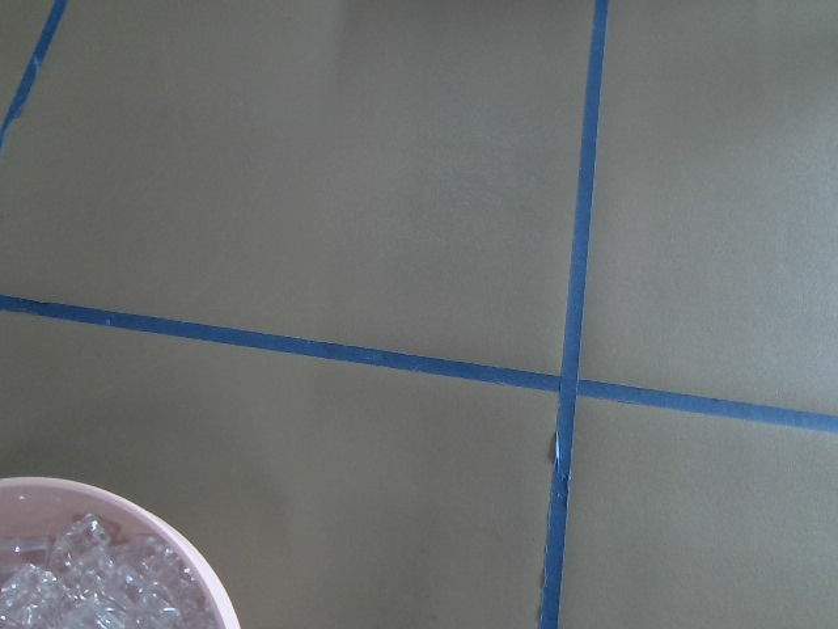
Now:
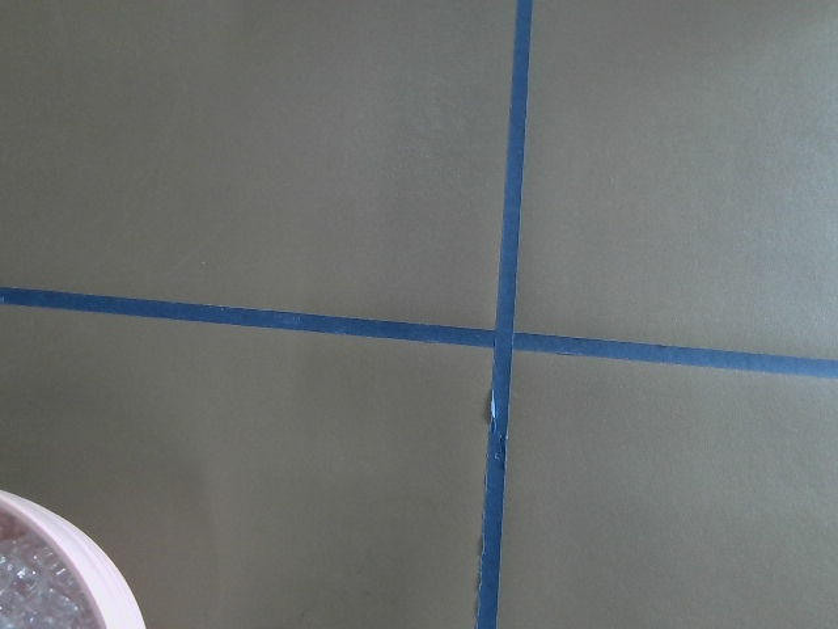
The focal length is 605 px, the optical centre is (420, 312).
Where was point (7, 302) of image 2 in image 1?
[112, 324]
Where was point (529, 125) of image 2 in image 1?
[596, 186]
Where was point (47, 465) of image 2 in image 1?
[143, 478]
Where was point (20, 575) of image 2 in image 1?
[128, 580]
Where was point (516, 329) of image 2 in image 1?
[580, 376]
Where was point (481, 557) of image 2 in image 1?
[542, 589]
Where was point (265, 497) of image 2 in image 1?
[342, 520]
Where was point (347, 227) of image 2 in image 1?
[426, 272]
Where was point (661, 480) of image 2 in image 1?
[714, 526]
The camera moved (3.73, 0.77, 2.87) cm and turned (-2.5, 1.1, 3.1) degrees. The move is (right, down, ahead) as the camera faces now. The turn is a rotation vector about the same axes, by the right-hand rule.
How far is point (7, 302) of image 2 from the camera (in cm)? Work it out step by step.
In image 1: (112, 324)
Lens distortion: small
With the camera's turn undone = (112, 324) rotated by (2.5, -1.1, -3.1) degrees = (98, 315)
Disparity in x = 98 - 7 = 91 px
Pixels from centre = 98 - 420 = -322 px
Depth = (focal length × move right - pixels from centre × move ahead) / disparity = (605 × 3.73 - (-322) × 2.87) / 91 = (2256.65 - (-924.14)) / 91 = 3180.79 / 91 = 35.0 cm
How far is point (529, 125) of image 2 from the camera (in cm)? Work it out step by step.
In image 1: (596, 186)
Lens distortion: small
With the camera's turn undone = (596, 186) rotated by (2.5, -1.1, -3.1) degrees = (577, 150)
Disparity in x = 577 - 529 = 48 px
Pixels from centre = 577 - 420 = 157 px
Depth = (focal length × move right - pixels from centre × move ahead) / disparity = (605 × 3.73 - 157 × 2.87) / 48 = (2256.65 - 450.59) / 48 = 1806.06 / 48 = 37.6 cm
